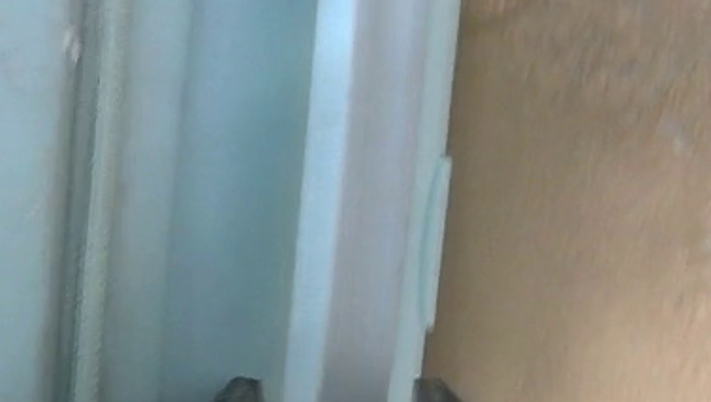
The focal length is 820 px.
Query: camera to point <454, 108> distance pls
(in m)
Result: Approximately 0.224 meters.
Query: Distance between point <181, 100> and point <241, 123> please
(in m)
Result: Roughly 0.012 meters.
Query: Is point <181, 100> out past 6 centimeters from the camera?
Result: yep
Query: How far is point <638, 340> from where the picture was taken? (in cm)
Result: Around 19.3 centimeters.
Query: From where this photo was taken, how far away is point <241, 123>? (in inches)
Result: Somewhere near 5.5 inches.
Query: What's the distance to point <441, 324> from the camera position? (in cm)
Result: That's 22.2 centimeters.
